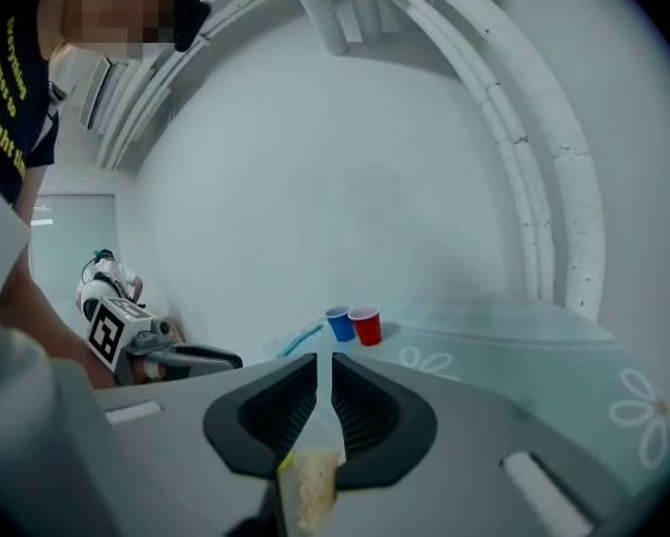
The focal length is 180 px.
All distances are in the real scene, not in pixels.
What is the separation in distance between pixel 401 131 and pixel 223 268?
4.141 feet

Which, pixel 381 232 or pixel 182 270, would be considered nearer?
pixel 381 232

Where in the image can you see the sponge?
(307, 491)

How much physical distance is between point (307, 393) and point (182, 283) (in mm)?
1748

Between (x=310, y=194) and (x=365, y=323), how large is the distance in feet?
2.20

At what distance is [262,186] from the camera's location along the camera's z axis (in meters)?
0.88

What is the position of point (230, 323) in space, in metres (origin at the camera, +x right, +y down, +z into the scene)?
(-0.745, 0.394, 1.142)

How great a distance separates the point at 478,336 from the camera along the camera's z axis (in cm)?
28.5

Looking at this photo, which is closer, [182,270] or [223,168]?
[223,168]

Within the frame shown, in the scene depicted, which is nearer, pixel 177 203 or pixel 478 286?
pixel 478 286

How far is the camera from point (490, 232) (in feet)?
1.99

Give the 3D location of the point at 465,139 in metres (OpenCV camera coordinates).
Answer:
(0.555, -0.536, 0.561)

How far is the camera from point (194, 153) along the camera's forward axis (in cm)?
100.6

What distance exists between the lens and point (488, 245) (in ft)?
2.03

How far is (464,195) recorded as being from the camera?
0.61 m

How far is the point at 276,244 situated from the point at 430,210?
29.45 inches

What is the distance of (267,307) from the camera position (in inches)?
39.69

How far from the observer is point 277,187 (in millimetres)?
854
